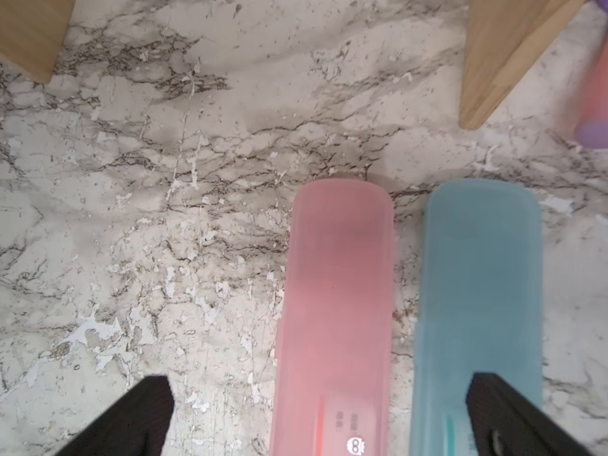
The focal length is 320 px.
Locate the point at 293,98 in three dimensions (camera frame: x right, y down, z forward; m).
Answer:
(-0.009, -0.103, 0.268)

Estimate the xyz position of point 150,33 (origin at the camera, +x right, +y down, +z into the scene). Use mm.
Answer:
(-144, -171, 296)

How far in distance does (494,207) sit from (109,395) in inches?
12.21

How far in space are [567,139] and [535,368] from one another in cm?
15.6

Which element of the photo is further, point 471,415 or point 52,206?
point 52,206

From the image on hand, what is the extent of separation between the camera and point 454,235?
223 millimetres

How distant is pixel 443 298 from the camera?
221mm

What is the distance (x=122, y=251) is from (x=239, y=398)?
0.145m

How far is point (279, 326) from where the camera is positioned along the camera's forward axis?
0.233m

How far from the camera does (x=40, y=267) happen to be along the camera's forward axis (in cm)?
27.5

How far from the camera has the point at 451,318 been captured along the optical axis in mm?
218

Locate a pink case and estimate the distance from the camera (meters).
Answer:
(334, 316), 0.229 meters

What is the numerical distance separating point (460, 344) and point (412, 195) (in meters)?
0.102

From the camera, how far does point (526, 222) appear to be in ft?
0.704

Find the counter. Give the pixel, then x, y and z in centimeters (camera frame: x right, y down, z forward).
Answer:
(47, 277), at (-21.4, 3.8, 27.3)

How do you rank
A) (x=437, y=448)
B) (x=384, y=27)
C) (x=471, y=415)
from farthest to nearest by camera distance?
(x=384, y=27) → (x=437, y=448) → (x=471, y=415)

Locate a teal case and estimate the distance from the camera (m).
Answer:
(480, 287), 0.216 m

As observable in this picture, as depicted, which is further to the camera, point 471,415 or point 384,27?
point 384,27

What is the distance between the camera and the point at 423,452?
8.23 inches

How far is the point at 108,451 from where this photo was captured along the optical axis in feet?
0.242
